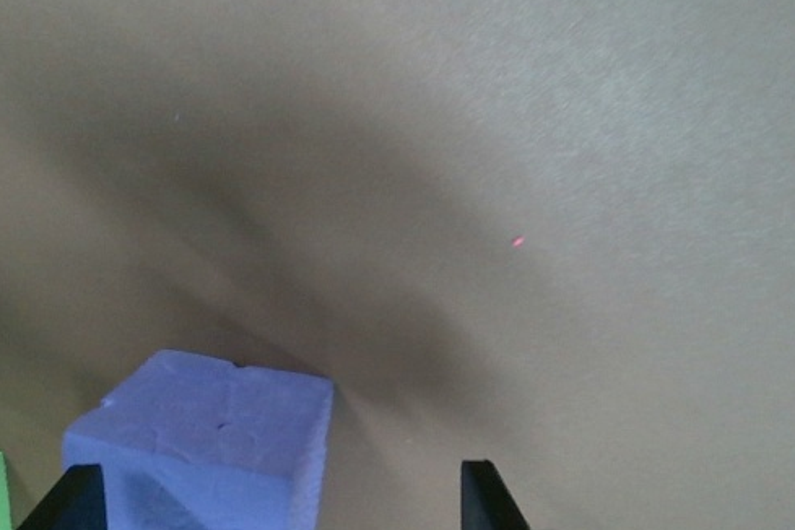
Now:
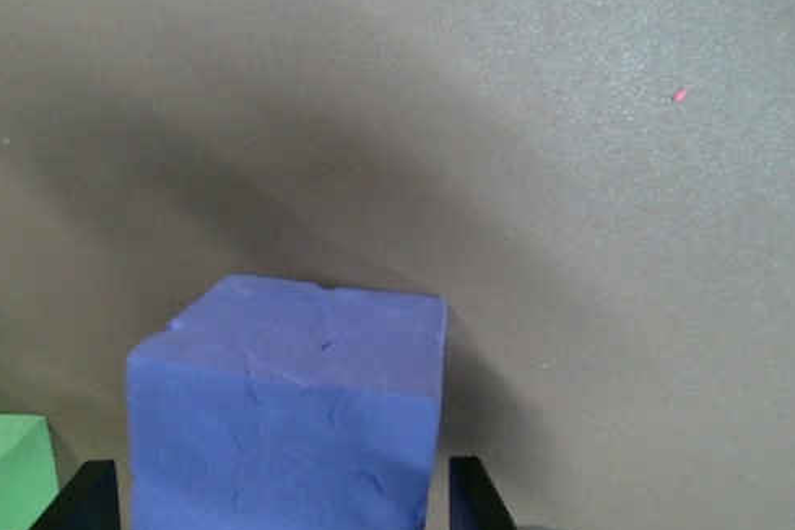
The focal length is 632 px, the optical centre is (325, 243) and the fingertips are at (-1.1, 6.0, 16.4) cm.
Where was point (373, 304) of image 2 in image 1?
[271, 384]
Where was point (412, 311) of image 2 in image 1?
[301, 392]
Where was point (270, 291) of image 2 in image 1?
[191, 369]
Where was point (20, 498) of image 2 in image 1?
out of view
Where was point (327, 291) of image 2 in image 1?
[238, 370]
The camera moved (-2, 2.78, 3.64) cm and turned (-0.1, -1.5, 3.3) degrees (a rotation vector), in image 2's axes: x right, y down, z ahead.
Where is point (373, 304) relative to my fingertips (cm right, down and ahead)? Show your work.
Same point in image 1: (271, 384)
Lens distortion: small
Without the rotation = (271, 384) rotated by (0.1, 1.5, -3.3) degrees = (296, 385)
Disparity in y = 385 - 304 = 81 px
Pixels from centre = 385 - 243 = 142 px
Depth = (focal length * move down - pixels from centre * move ahead) / disparity = (632 * 2.78 - 142 * 3.64) / 81 = (1756.96 - 516.88) / 81 = 1240.08 / 81 = 15.3 cm
Right of the camera = (x - centre x) * depth / focal length = (373 - 325) * 15.3 / 632 = 1.2 cm
Down from the camera = (y - centre y) * depth / focal length = (304 - 243) * 15.3 / 632 = 1.5 cm
From the fingertips = (right, down, depth) - fingertips = (1.2, 1.5, 15.3) - (-1.1, 6.0, 16.4) = (2.3, -4.5, -1.1) cm
Would closing now pinch that exact spot? no
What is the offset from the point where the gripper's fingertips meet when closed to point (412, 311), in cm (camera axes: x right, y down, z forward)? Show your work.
Same point in image 1: (301, 392)
Lens distortion: small
Without the rotation = (301, 392) rotated by (0.1, 1.5, -3.3) degrees = (326, 391)
Disparity in x = 326 - 412 = -86 px
Pixels from centre = 326 - 325 = 1 px
Depth = (focal length * move right - pixels from centre * move ahead) / disparity = (632 * (-2) - 1 * 3.64) / (-86) = (-1264 - 3.64) / (-86) = -1267.64 / (-86) = 14.7 cm
Right of the camera = (x - centre x) * depth / focal length = (412 - 325) * 14.7 / 632 = 2.0 cm
Down from the camera = (y - centre y) * depth / focal length = (311 - 243) * 14.7 / 632 = 1.6 cm
From the fingertips = (right, down, depth) - fingertips = (2.0, 1.6, 14.7) - (-1.1, 6.0, 16.4) = (3.1, -4.4, -1.7) cm
Would closing now pinch that exact spot? no
